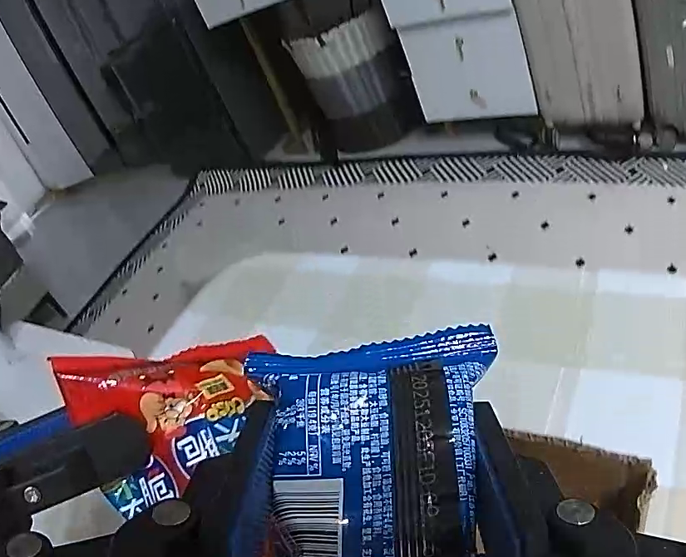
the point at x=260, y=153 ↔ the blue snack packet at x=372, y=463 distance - 2.18m
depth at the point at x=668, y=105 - 1.18m
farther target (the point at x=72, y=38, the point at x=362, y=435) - the point at x=72, y=38
